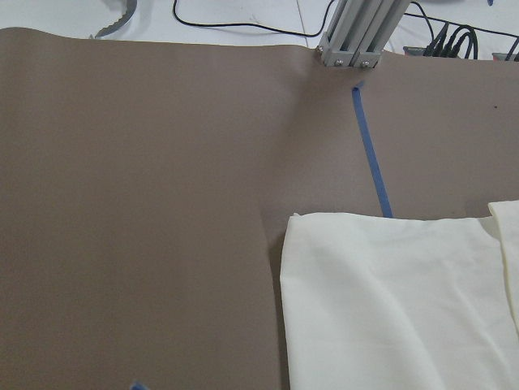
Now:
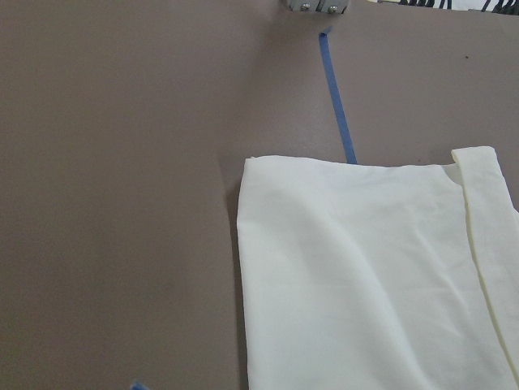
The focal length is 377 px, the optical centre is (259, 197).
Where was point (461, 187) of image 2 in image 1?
[499, 241]
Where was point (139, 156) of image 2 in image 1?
[186, 212]
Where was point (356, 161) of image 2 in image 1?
[392, 214]
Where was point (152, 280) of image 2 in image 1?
[200, 338]
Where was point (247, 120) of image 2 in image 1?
[286, 175]
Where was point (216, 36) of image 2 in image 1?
[255, 93]
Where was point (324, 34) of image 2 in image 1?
[357, 88]
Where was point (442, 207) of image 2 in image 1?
[479, 261]
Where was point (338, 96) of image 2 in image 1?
[372, 149]
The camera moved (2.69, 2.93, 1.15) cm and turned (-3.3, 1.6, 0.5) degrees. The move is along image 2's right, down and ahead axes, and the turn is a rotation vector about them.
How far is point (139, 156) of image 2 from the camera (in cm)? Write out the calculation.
In image 1: (186, 212)
Lens distortion: small
Without the rotation = (186, 212) rotated by (3.3, -1.6, -0.5) degrees = (175, 191)
Disparity in x = 175 − 139 = 36 px
Pixels from centre = 175 − 259 = -84 px
Depth = (focal length × move right − pixels from centre × move ahead) / disparity = (377 × 2.69 − (-84) × 1.15) / 36 = (1014.13 − (-96.6)) / 36 = 1110.73 / 36 = 30.9 cm
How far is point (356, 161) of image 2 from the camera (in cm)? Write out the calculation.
In image 1: (392, 214)
Lens distortion: small
Without the rotation = (392, 214) rotated by (3.3, -1.6, -0.5) degrees = (380, 191)
Disparity in y = 191 − 161 = 30 px
Pixels from centre = 191 − 197 = -6 px
Depth = (focal length × move down − pixels from centre × move ahead) / disparity = (377 × 2.93 − (-6) × 1.15) / 30 = (1104.61 − (-6.9)) / 30 = 1111.51 / 30 = 37.1 cm
